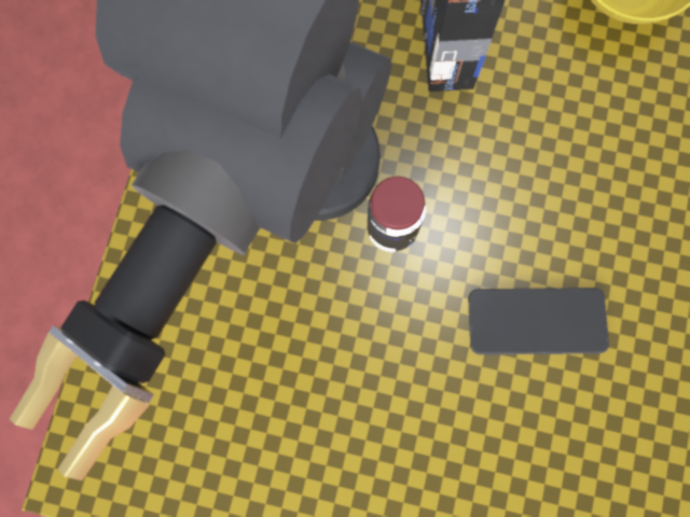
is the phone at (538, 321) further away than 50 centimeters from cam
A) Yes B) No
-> A)
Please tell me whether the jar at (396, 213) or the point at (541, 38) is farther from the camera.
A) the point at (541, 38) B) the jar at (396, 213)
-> A)
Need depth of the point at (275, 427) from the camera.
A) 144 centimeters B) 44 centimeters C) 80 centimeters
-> C)
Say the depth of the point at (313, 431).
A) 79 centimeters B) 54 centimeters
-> A)
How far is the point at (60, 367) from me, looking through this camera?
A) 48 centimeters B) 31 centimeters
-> A)
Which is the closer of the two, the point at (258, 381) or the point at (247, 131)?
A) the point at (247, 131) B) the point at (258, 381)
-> A)
